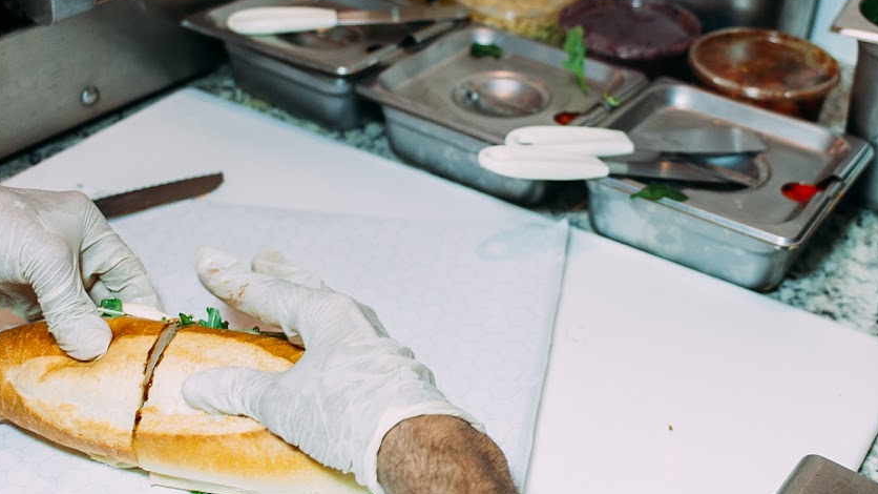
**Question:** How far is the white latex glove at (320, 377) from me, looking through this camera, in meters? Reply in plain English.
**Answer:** The distance between the lens and the white latex glove at (320, 377) is 0.625 m.

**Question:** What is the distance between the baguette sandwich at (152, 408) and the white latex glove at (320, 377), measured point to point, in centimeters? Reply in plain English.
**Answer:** distance from the baguette sandwich at (152, 408) to the white latex glove at (320, 377) is roughly 9.6 cm

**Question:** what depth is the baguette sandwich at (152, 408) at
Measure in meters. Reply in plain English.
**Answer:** From the lens, the baguette sandwich at (152, 408) is about 0.639 m away.

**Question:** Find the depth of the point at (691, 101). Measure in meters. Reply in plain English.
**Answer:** The distance from the camera to the point at (691, 101) is 0.872 m.

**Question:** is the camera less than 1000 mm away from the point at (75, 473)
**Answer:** yes

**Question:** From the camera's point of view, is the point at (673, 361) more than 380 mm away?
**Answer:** yes

